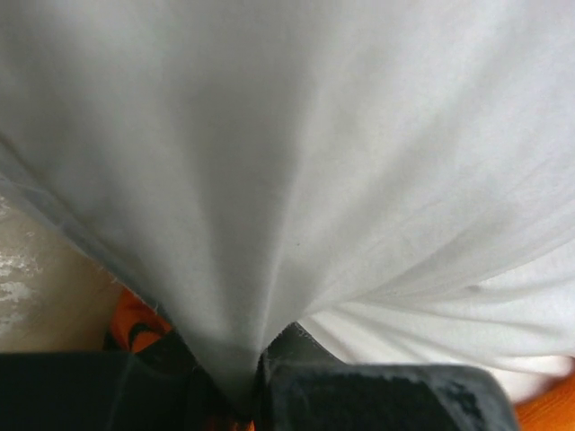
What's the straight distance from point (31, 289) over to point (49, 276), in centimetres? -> The straight-line distance between point (31, 289) and point (49, 276) is 1.3 cm.
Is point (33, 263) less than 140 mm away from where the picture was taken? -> no
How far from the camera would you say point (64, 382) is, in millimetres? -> Along the camera's viewing axis, point (64, 382) is 31 mm out.
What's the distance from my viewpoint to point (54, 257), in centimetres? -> Seen from the camera, point (54, 257) lies at a depth of 23.9 cm.
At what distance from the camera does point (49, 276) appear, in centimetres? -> In camera coordinates, point (49, 276) has a depth of 24.1 cm.
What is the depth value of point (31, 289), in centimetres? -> The camera sees point (31, 289) at a depth of 23.6 cm.
